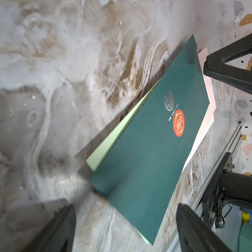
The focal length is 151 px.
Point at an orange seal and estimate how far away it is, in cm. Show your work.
Pixel: (178, 122)
Edge pixels: (179, 109), (179, 136)
Size in pixels = 136 − 109 = 27 px
Actual size ≈ 3.1 cm
Distance = focal length × actual size / size in pixels = 151 × 3.1 / 27 = 17.3 cm
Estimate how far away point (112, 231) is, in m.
0.122
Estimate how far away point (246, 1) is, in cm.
45.8
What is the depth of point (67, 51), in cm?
9.2
